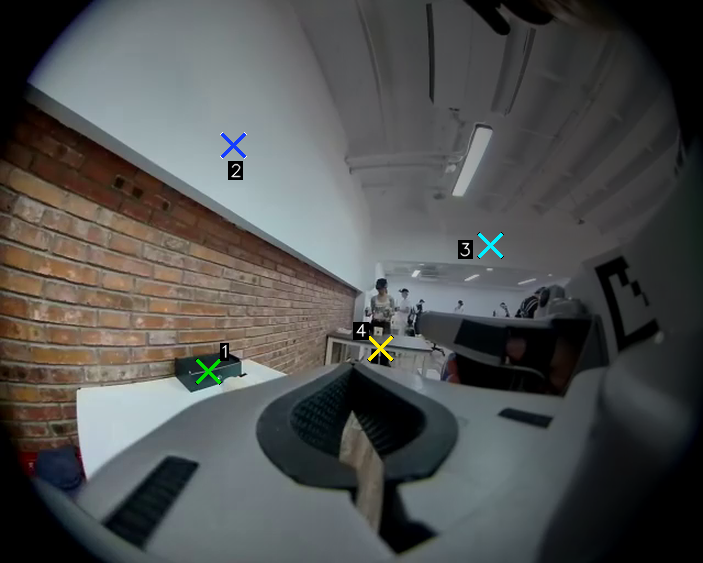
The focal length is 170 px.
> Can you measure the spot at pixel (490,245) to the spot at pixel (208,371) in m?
About 4.28 metres.
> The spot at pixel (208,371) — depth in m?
About 0.46 metres.
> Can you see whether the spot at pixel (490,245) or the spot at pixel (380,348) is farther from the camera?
The spot at pixel (490,245).
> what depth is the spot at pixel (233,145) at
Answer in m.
About 0.47 metres.
